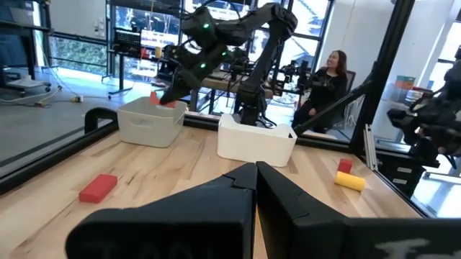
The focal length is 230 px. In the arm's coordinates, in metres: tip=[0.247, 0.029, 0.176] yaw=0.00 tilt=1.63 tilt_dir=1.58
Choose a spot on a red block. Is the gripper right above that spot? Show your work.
Red block: pixel (96, 190)
Going straight down, the gripper lands: below the picture
Gap right in the picture: about -0.203 m
Gap up in the picture: about 0.230 m
Picture right, in the arm's axes = (cos(yaw), sin(yaw)) = (cos(0.00), sin(0.00)) = (1.000, 0.000)
Picture up, in the arm's axes = (-sin(yaw), cos(yaw)) = (0.000, 1.000)
Move = gap right * picture right + gap up * picture up = -0.203 * (1.000, 0.000) + 0.230 * (0.000, 1.000) = (-0.203, 0.230) m
Target = tip + move = (0.247, 0.029) + (-0.203, 0.230) = (0.044, 0.259) m
Distance to move = sqrt((-0.203)^2 + 0.230^2) = 0.307 m
Lined up (within 0.02 m)? 0.307 >= 0.02, so no
